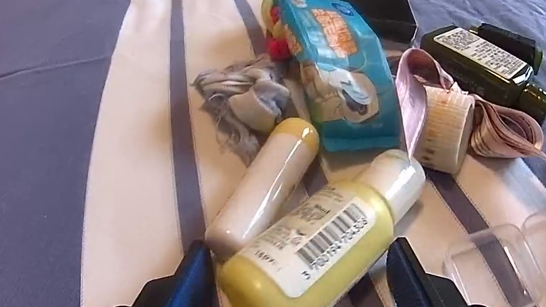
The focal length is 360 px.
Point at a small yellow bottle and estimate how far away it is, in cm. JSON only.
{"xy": [305, 263], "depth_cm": 9.4}
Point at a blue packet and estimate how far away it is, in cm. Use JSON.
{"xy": [347, 76], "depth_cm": 14.9}
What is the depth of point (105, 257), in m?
0.118
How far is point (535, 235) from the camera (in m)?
0.123
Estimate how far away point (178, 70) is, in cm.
20.1
